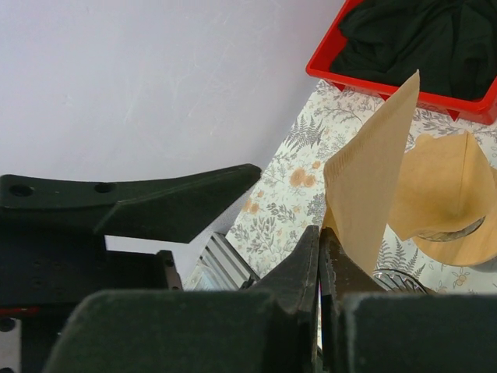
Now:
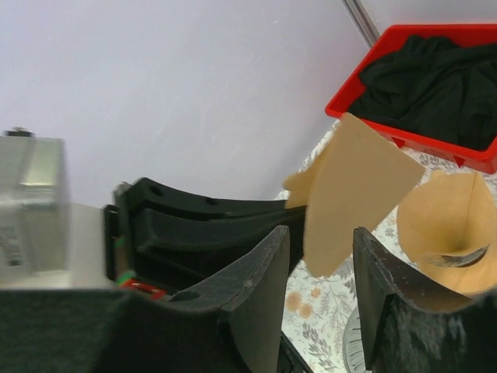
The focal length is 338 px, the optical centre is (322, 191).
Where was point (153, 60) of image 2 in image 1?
[107, 35]
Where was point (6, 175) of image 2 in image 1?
moved
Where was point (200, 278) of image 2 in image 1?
moved
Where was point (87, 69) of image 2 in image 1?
[33, 54]
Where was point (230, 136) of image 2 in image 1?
[208, 110]
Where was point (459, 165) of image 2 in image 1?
[454, 117]
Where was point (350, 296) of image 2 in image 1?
hidden
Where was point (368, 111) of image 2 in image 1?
[352, 67]
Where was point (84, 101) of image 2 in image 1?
[38, 91]
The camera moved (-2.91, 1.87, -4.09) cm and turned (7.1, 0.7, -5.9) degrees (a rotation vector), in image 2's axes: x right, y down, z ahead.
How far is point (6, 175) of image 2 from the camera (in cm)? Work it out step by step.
Match in image 1: it moved, so can't triangulate
Depth ≈ 11.3 cm
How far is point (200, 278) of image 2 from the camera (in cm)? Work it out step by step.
Match in image 1: it moved, so can't triangulate
Depth ≈ 17.1 cm
